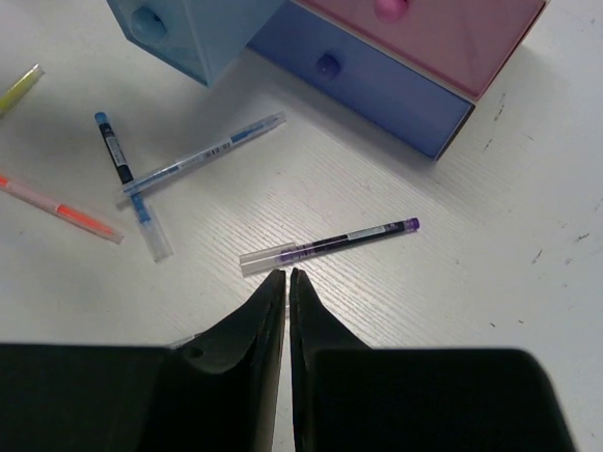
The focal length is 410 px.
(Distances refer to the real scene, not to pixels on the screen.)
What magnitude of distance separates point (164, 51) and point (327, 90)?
0.15m

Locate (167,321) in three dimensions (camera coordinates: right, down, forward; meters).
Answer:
(-0.096, 0.069, 0.290)

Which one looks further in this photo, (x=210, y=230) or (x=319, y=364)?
(x=210, y=230)

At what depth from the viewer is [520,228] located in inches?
12.72

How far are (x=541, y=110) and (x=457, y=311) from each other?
208 mm

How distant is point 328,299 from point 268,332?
21.1cm

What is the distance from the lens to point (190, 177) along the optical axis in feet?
1.09

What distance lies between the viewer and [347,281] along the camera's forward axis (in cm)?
30.4

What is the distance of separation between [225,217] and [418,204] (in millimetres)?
155

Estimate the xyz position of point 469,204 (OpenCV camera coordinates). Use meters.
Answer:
(0.137, -0.017, 0.329)

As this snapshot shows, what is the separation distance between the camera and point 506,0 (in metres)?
0.21

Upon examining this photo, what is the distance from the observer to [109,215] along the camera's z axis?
318mm

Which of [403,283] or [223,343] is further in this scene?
[403,283]

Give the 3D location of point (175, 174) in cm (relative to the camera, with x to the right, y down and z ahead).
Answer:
(-10.2, -4.2, 33.2)

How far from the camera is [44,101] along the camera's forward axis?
355 mm

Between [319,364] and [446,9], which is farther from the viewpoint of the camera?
[446,9]

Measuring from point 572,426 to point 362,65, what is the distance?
0.973ft

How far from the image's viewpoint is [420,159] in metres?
0.34

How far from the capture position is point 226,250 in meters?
0.31

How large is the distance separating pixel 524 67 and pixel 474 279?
219mm

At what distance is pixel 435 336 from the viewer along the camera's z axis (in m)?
0.29

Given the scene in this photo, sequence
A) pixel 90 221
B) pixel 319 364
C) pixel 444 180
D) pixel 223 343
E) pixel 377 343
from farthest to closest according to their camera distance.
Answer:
pixel 444 180
pixel 90 221
pixel 377 343
pixel 223 343
pixel 319 364

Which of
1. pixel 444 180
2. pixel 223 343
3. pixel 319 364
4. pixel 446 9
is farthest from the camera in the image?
pixel 444 180
